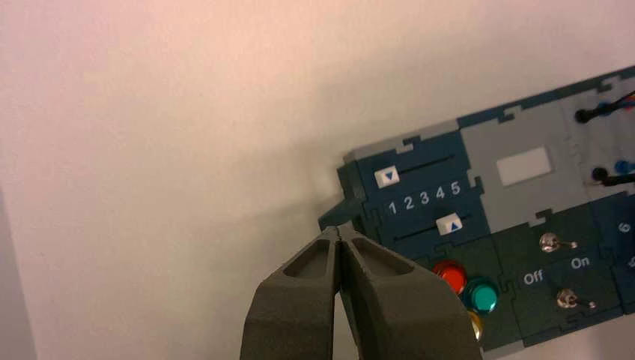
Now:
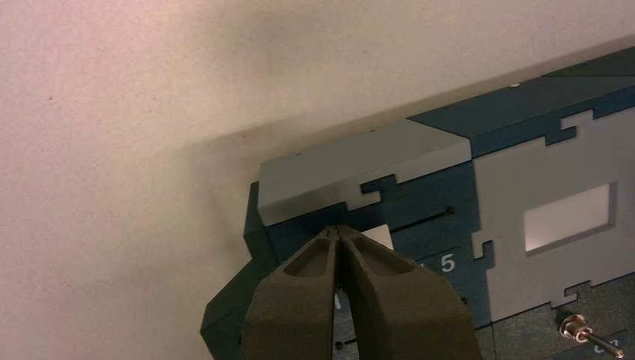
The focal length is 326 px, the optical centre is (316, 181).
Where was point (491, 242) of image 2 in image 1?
[479, 177]
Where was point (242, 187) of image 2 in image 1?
[330, 174]
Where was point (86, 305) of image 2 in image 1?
[227, 251]
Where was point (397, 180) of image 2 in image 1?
[421, 138]
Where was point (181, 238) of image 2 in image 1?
[291, 206]
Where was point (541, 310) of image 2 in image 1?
[523, 227]
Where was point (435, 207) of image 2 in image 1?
[443, 154]
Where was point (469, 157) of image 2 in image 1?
[457, 128]
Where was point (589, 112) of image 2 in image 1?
[519, 106]
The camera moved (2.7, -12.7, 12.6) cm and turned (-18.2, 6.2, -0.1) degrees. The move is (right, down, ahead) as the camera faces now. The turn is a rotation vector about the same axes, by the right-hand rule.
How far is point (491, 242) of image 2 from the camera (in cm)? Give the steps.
Match in image 1: (479, 177)
Lens distortion: small
Without the rotation = (479, 177) rotated by (18.2, -6.2, 0.1) degrees = (444, 72)
Parallax in y = 72 - 242 = -170 px
Pixels from centre = 72 - 181 = -109 px
Depth = (focal length · move down - pixels from centre · move ahead) / parallax = (326 · (-12.7) - (-109) · 12.6) / (-170) = (-4140.2 - (-1373.4)) / (-170) = -2766.8 / (-170) = 16.3 cm
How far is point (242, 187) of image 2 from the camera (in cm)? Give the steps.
Match in image 1: (330, 174)
Lens distortion: small
Without the rotation = (330, 174) rotated by (18.2, -6.2, 0.1) degrees = (294, 66)
Parallax in y = 66 - 187 = -121 px
Pixels from centre = 66 - 181 = -115 px
Depth = (focal length · move down - pixels from centre · move ahead) / parallax = (326 · (-12.7) - (-115) · 12.6) / (-121) = (-4140.2 - (-1449)) / (-121) = -2691.2 / (-121) = 22.2 cm
